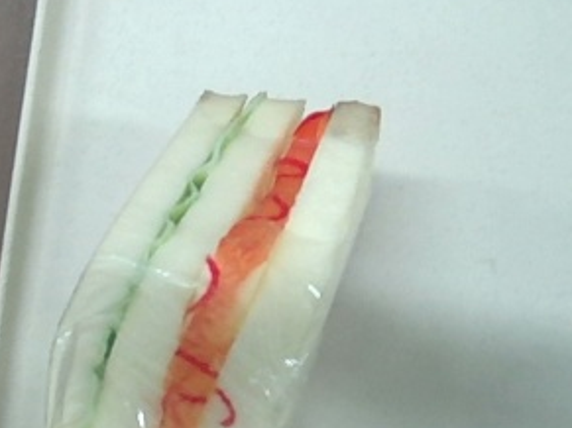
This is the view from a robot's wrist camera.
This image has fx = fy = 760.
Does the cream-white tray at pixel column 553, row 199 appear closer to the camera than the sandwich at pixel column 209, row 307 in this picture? no
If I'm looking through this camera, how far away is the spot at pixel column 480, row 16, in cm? 25.4
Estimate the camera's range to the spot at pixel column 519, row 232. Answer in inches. 10.2
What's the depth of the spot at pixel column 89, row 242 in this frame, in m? 0.264
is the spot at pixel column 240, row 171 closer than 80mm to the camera no
